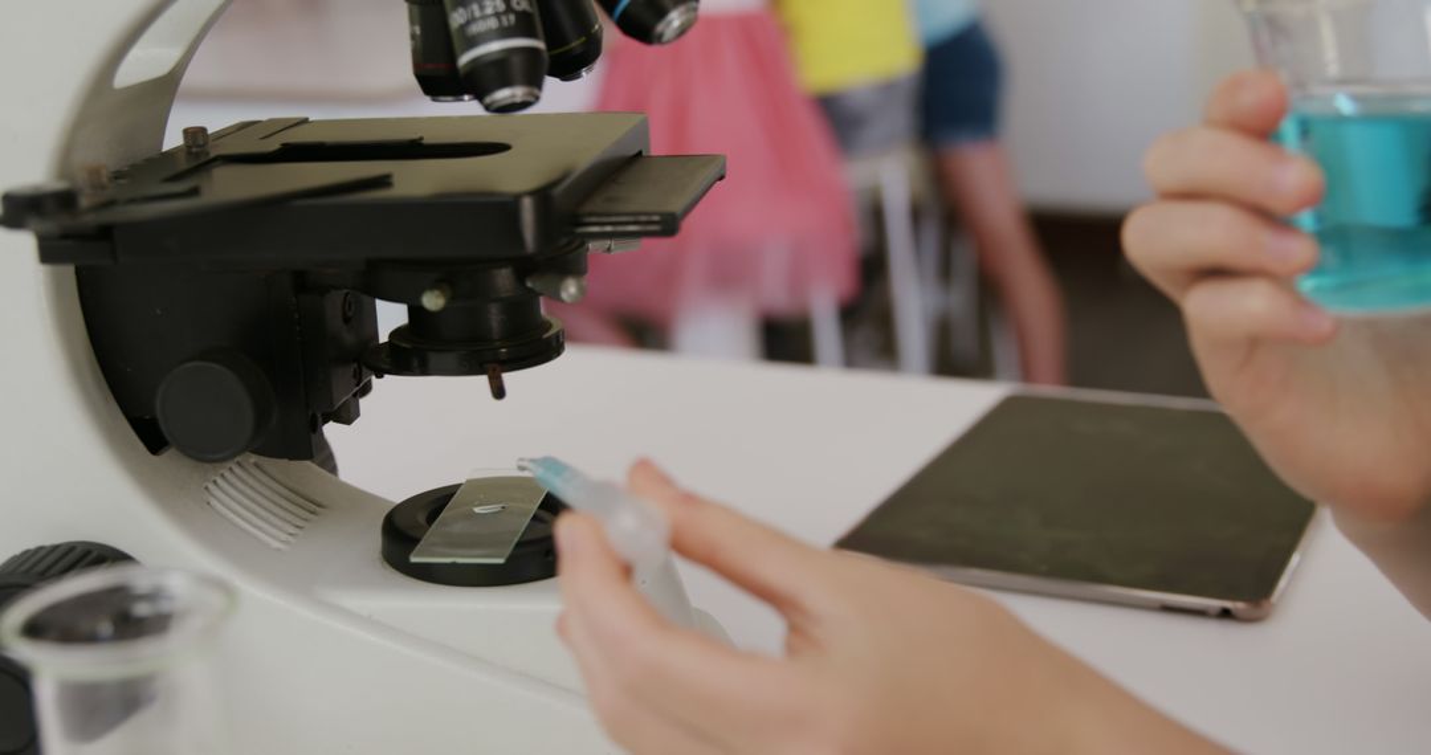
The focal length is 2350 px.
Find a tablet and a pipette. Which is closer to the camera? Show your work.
Tablet: at (1101, 506), depth ≈ 89.8 cm
Pipette: at (610, 510), depth ≈ 66.0 cm
Compare the depths: 66.0 < 89.8
Closer: pipette
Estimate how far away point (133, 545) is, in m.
0.75
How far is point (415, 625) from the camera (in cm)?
74.9
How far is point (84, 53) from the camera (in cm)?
73.9
